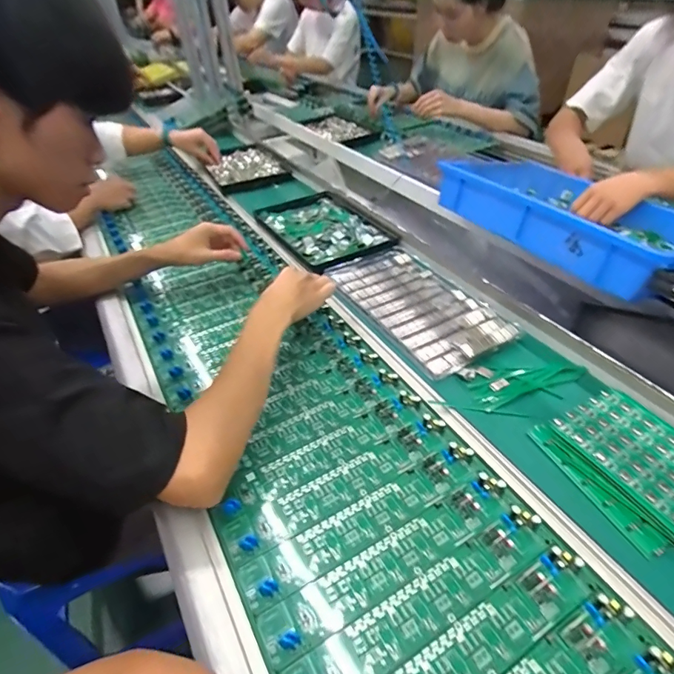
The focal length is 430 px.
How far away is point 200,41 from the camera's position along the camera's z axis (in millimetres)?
1748

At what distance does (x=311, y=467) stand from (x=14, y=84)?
460 mm

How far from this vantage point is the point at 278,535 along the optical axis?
0.431 meters

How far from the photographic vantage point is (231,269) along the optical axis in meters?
0.826

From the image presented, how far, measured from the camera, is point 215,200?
43.47 inches

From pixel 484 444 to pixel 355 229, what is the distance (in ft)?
1.721

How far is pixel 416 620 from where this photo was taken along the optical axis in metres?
0.364

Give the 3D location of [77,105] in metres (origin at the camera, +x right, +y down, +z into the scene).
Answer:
(-0.260, -0.231, 0.446)

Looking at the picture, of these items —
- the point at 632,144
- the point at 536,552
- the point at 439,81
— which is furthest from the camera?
the point at 439,81

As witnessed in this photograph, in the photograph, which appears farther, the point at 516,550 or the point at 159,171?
the point at 159,171

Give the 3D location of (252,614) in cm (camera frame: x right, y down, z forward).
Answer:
(-7.6, 25.1, 37.6)

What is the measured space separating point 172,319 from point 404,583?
552 mm

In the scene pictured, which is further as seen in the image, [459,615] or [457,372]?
[457,372]

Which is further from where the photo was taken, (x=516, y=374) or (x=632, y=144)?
(x=632, y=144)

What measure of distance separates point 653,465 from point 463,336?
0.270m

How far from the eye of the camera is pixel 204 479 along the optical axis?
1.348 ft

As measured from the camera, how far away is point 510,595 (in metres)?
0.373

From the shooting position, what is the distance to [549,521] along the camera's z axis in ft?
1.366

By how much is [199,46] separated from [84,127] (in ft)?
5.339

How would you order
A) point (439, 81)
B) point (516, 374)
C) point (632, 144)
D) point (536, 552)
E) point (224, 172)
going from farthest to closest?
point (439, 81) > point (224, 172) > point (632, 144) > point (516, 374) > point (536, 552)

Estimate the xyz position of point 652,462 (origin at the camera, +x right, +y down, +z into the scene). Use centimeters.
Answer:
(32.8, 13.1, 43.0)

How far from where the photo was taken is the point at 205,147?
125.4 centimetres

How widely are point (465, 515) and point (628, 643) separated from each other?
160mm
